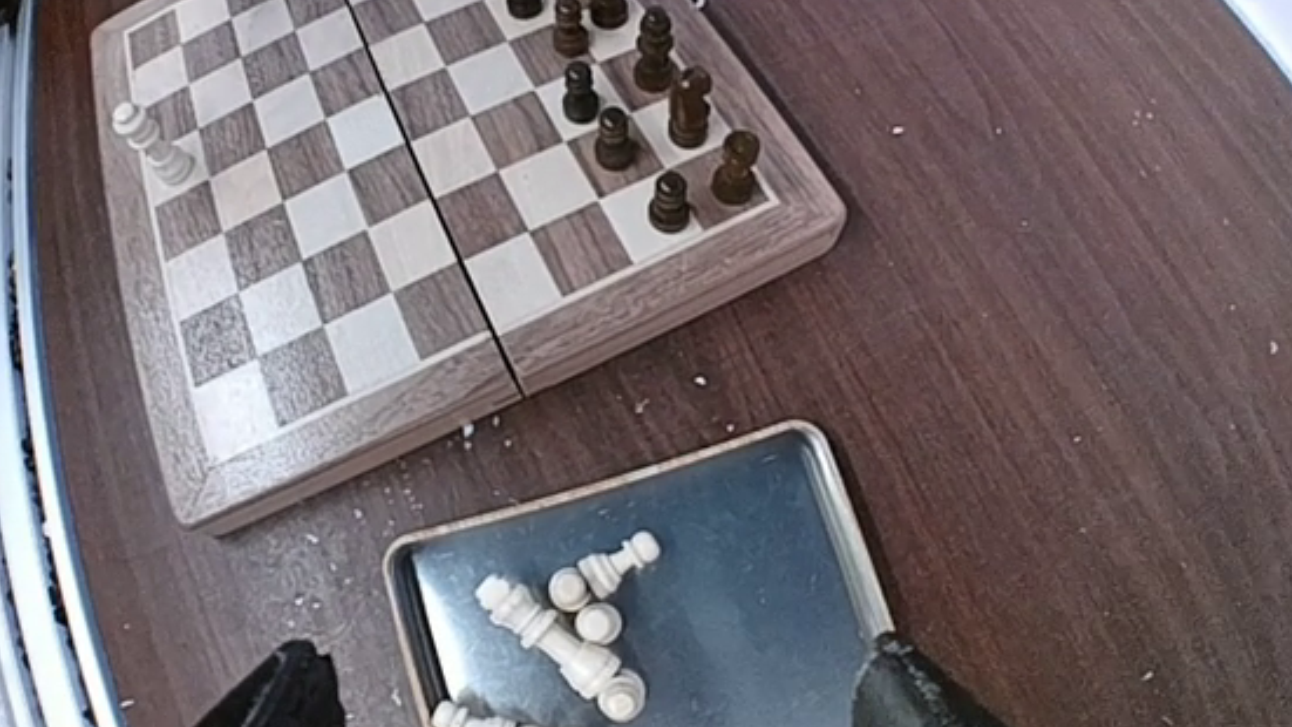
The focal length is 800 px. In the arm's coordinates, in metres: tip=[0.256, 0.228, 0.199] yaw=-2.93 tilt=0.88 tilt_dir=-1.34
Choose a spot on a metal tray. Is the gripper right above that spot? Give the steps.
Metal tray: at (756, 603)
Where the gripper would land: (608, 652)
Gap right in the image ≈ 0.053 m
Gap up in the image ≈ 0.015 m
Image right, in the arm's axes = (cos(yaw), sin(yaw)) = (cos(-2.93), sin(-2.93)) = (-0.978, -0.210)
Image up, in the arm's axes = (-sin(yaw), cos(yaw)) = (0.210, -0.978)
Move = gap right × image right + gap up × image up = 0.053 × (-0.978, -0.210) + 0.015 × (0.210, -0.978) = (-0.049, -0.026) m
Goal = tip + move = (0.256, 0.228) + (-0.049, -0.026) = (0.207, 0.202) m
Distance to move = √((-0.049)² + (-0.026)²) = 0.055 m
Lined up (within 0.02 m)? 0.055 ≥ 0.02, so no
